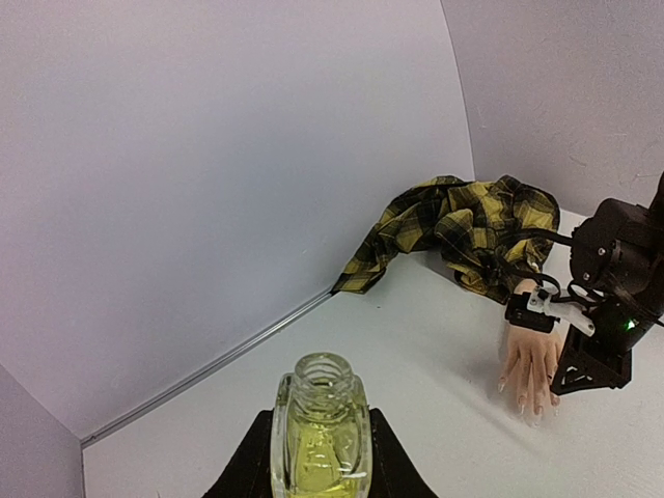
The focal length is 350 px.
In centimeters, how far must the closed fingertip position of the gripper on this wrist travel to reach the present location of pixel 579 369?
31.2

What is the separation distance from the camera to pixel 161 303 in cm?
56.7

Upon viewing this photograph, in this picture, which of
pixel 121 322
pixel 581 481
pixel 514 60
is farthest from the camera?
pixel 514 60

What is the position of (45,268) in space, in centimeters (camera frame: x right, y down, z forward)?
(-44.2, 4.0, 44.2)

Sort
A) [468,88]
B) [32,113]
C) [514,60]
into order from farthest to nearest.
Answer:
1. [468,88]
2. [514,60]
3. [32,113]

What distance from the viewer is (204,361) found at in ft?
2.118

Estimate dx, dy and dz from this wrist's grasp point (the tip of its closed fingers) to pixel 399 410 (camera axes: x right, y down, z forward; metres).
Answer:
(0.104, 0.175, 0.342)

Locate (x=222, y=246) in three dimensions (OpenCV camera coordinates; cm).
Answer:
(-17.4, 0.6, 59.9)

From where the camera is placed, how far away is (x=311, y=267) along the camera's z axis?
0.713 m

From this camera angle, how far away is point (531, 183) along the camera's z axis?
753mm

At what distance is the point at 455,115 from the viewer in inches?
31.69

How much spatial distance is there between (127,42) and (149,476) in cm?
67.0

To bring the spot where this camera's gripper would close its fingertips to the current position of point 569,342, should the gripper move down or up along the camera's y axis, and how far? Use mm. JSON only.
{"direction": "down", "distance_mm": 49}

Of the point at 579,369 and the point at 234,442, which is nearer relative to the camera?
the point at 579,369

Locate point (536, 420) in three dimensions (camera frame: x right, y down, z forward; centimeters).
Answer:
(26.6, 22.0, 34.5)

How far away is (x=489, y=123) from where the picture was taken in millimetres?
778

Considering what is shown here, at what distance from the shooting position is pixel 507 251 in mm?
570

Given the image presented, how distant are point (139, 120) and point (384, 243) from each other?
1.663 ft

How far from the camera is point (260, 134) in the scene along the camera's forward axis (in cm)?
57.4

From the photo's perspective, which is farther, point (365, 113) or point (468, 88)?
point (468, 88)

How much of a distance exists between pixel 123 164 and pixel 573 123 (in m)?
0.842

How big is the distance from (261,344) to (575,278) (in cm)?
53.6

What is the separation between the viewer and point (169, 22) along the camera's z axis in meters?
0.435

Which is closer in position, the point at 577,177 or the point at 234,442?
the point at 234,442

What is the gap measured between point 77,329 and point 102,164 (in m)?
0.284

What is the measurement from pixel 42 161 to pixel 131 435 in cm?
48.7

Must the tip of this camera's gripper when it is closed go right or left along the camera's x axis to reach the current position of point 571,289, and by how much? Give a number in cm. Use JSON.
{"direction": "right", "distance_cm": 23.7}
